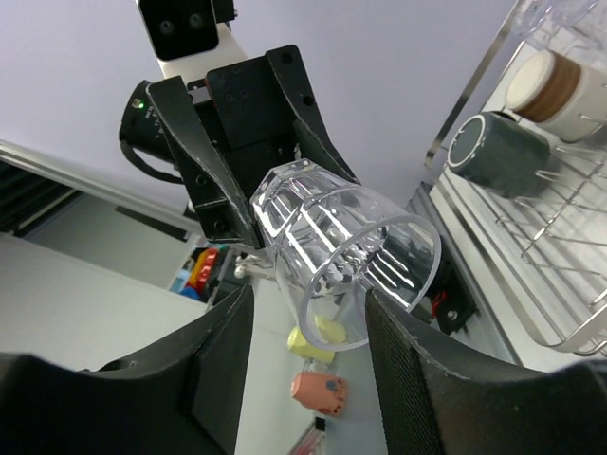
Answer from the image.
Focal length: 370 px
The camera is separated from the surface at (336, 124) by 77.6cm.
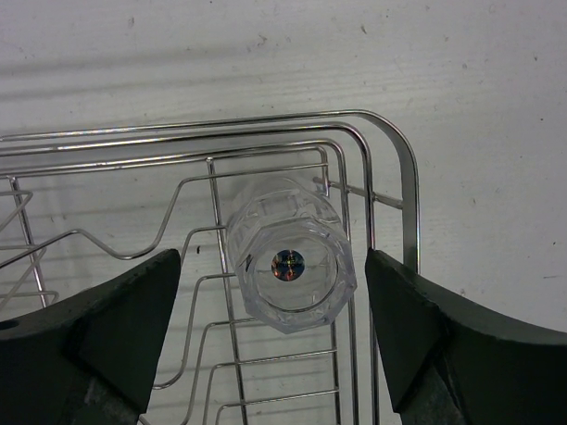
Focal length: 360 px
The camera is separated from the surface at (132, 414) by 10.4cm.
